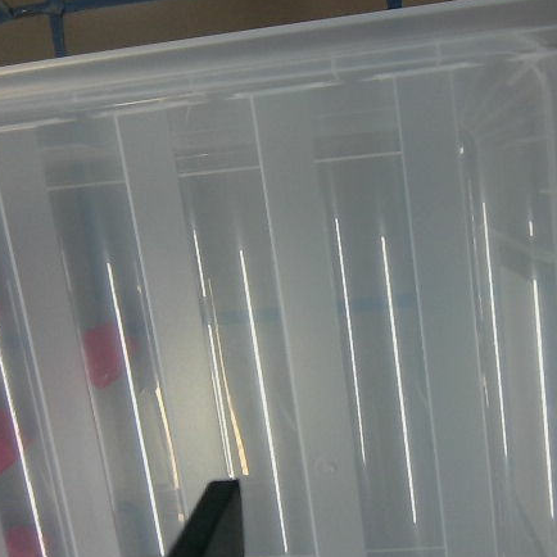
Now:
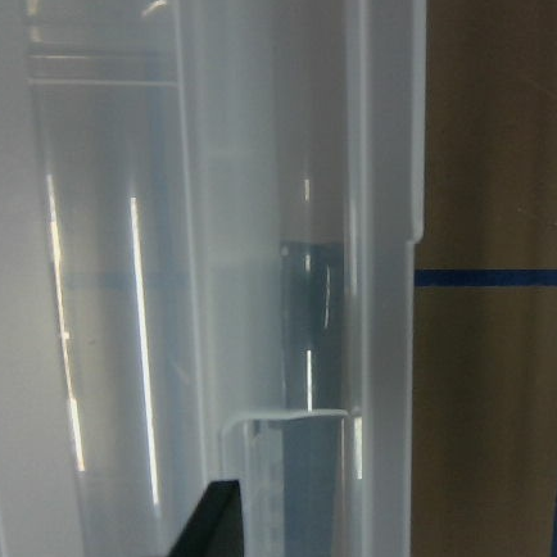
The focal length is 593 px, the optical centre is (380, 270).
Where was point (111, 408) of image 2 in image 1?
[384, 402]
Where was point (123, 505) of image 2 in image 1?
[396, 479]
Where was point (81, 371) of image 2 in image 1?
[361, 374]
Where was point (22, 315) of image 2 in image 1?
[317, 335]
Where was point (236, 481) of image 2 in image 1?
on the gripper
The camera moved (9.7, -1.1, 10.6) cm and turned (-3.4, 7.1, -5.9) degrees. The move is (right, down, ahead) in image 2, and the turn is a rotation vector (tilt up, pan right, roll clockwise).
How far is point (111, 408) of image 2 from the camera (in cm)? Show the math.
In image 1: (384, 402)
Lens distortion: small
With the camera's turn undone = (384, 402) rotated by (3.4, -7.1, 5.9) degrees = (299, 362)
Parallax in x = 299 - 111 = 188 px
Pixels from centre = 299 - 380 = -81 px
Depth = (focal length * move right - pixels from centre * move ahead) / parallax = (593 * 9.7 - (-81) * 10.6) / 188 = (5752.1 - (-858.6)) / 188 = 6610.7 / 188 = 35.2 cm
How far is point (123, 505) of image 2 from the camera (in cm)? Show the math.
In image 1: (396, 479)
Lens distortion: small
With the camera's turn undone = (396, 479) rotated by (3.4, -7.1, 5.9) degrees = (303, 438)
Parallax in x = 303 - 123 = 180 px
Pixels from centre = 303 - 380 = -77 px
Depth = (focal length * move right - pixels from centre * move ahead) / parallax = (593 * 9.7 - (-77) * 10.6) / 180 = (5752.1 - (-816.2)) / 180 = 6568.3 / 180 = 36.5 cm
